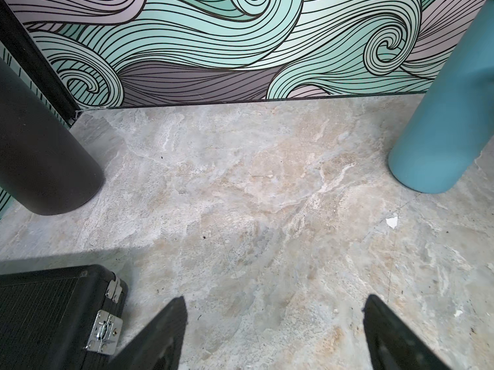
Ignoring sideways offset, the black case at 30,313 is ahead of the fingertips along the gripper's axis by 0.05 m.
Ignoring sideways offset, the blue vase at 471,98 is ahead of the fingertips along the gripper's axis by 0.18 m.
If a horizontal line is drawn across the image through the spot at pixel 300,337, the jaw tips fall above it.
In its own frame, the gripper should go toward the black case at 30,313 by 0.20 m to the left and 0.09 m down.
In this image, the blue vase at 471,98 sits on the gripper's right.
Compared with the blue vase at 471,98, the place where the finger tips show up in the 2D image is lower.
